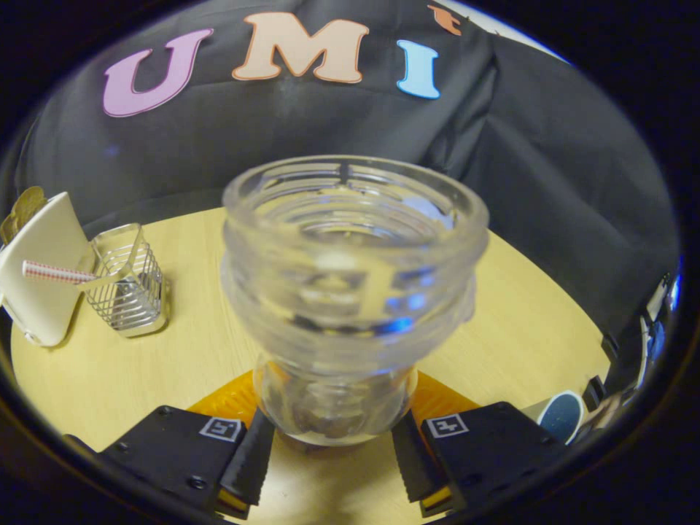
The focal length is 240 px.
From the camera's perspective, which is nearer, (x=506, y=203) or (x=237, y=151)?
(x=237, y=151)

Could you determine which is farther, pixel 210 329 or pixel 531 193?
pixel 531 193

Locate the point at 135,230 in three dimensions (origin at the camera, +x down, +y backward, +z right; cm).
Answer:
(-4.0, -16.3, -21.1)

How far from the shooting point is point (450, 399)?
0.089 m

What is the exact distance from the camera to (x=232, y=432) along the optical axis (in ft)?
0.187

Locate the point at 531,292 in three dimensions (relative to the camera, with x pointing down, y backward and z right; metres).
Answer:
(0.055, -0.330, 0.321)

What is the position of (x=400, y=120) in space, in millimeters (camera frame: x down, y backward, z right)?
(-493, -592, 159)

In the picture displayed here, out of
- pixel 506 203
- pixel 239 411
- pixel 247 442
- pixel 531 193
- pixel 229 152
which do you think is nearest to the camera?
pixel 247 442

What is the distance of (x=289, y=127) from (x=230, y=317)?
508mm

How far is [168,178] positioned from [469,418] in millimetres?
634

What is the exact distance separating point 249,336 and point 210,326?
0.044 meters

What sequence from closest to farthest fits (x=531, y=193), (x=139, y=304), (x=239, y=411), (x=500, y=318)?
(x=239, y=411) < (x=139, y=304) < (x=500, y=318) < (x=531, y=193)

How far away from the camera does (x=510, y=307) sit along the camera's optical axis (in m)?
0.296

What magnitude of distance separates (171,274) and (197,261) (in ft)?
0.138

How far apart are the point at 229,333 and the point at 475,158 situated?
108.0 centimetres

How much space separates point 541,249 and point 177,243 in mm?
1108

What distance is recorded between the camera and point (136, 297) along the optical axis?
0.471 feet

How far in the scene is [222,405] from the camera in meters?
0.078

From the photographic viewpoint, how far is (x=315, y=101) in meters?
0.456

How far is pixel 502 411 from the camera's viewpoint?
63 millimetres

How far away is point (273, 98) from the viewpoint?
0.404 m

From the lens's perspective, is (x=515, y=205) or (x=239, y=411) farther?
(x=515, y=205)

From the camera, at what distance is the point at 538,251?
0.737 metres
